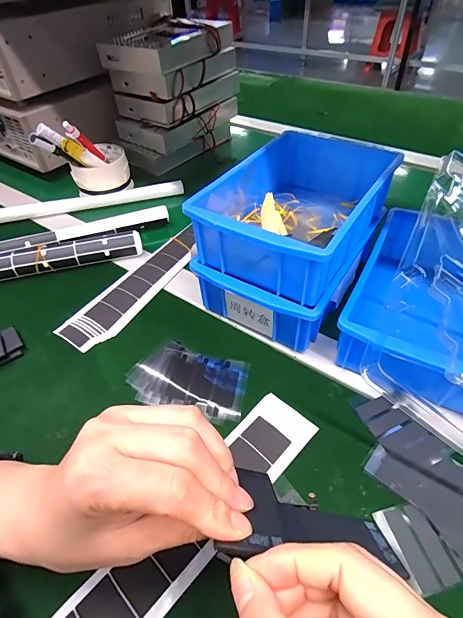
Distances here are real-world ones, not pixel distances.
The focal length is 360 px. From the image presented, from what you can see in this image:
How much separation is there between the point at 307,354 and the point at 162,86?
18.16 inches

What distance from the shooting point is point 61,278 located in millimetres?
445

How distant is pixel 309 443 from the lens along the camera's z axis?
0.949 ft

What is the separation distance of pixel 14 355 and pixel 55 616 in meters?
0.226

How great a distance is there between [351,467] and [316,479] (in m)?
0.029

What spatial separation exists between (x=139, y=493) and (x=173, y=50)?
0.586m

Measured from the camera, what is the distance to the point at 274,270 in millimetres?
301

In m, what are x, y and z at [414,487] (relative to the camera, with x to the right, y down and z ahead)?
(0.135, 0.131, 0.265)

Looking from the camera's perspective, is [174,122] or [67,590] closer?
[67,590]

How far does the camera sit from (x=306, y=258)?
0.264 metres

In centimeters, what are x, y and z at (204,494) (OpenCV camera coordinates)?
(-1.2, 8.1, 15.8)

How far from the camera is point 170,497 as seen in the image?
0.483ft

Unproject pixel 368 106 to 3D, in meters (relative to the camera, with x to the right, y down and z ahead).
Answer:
(0.301, -0.444, 0.791)

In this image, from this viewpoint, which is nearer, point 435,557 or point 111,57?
point 435,557

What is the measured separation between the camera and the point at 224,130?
2.269ft

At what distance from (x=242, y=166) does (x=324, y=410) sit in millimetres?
243

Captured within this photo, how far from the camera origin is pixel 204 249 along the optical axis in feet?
1.100

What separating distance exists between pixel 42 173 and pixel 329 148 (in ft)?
1.605

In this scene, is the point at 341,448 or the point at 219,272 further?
the point at 219,272

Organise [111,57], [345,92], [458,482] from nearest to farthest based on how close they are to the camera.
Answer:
[458,482] < [111,57] < [345,92]

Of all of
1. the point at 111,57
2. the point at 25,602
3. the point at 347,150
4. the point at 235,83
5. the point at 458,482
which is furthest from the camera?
the point at 235,83

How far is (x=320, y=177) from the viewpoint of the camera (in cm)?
42.0

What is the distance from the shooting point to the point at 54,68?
0.560 m
